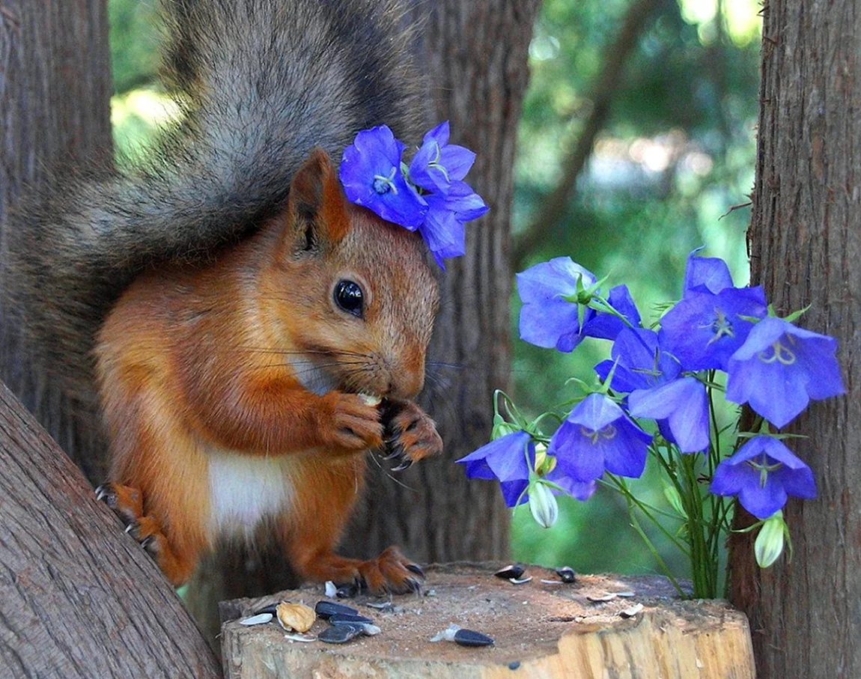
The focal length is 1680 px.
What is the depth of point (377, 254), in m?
0.569
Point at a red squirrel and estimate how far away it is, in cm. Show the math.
Location: (268, 384)
Edge pixels: (165, 570), (367, 212)
Apparent size = sqrt((367 - 165)^2 + (570 - 212)^2) = 411 px
True size ≈ 14.2 cm
Depth = focal length * true size / apparent size = 1680 * 14.2 / 411 = 58.0 cm
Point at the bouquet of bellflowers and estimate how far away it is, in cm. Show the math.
Location: (665, 410)
Edge pixels: (497, 392), (840, 392)
Apparent size = 840 - 497 = 343 px
True size ≈ 10.1 cm
Depth = focal length * true size / apparent size = 1680 * 10.1 / 343 = 49.5 cm
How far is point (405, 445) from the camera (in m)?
0.557
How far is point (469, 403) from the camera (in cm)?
69.9
